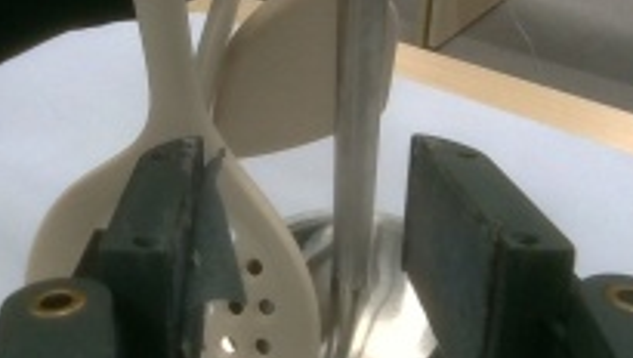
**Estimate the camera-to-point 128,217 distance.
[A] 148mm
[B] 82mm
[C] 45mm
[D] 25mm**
B

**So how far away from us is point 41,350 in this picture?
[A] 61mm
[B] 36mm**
A

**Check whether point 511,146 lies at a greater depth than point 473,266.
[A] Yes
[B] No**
A

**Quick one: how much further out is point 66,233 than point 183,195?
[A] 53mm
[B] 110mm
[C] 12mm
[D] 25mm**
B

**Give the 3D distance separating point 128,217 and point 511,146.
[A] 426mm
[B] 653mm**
A

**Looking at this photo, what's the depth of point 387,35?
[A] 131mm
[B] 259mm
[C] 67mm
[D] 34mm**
B

